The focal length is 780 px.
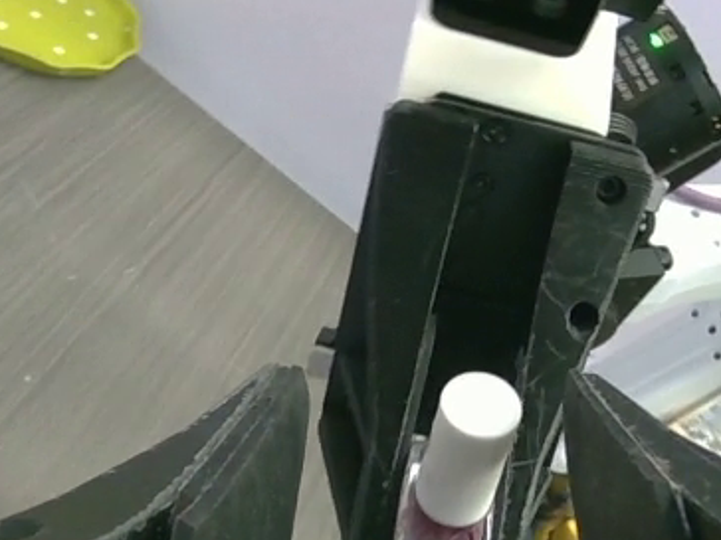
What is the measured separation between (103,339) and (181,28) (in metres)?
0.388

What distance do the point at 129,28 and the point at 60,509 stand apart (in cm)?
79.7

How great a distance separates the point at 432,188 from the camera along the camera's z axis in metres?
0.193

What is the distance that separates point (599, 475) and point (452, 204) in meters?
0.106

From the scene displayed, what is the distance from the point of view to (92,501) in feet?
0.276

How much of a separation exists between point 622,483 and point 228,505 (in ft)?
0.145

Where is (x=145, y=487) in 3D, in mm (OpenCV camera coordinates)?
(-23, 24, 87)

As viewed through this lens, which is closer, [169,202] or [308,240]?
[169,202]

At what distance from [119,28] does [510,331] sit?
2.320 feet

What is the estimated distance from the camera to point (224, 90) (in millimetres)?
845

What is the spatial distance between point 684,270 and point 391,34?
0.482 metres

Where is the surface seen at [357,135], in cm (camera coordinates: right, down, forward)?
(-0.2, -14.5, 84.6)

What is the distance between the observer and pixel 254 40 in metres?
0.823

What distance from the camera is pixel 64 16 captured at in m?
0.776

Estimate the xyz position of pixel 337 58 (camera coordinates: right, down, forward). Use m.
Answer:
(-0.022, -0.216, 0.805)

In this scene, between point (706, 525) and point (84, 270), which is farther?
point (84, 270)

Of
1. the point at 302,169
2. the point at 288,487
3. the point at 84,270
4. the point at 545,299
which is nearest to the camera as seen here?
the point at 288,487

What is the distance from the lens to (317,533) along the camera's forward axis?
23.83 inches

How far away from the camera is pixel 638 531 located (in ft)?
0.253

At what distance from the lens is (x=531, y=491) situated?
17.3cm

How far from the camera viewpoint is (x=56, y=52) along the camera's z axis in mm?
740

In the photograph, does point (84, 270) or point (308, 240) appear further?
point (308, 240)

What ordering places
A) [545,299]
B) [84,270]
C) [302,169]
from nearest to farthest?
[545,299], [84,270], [302,169]
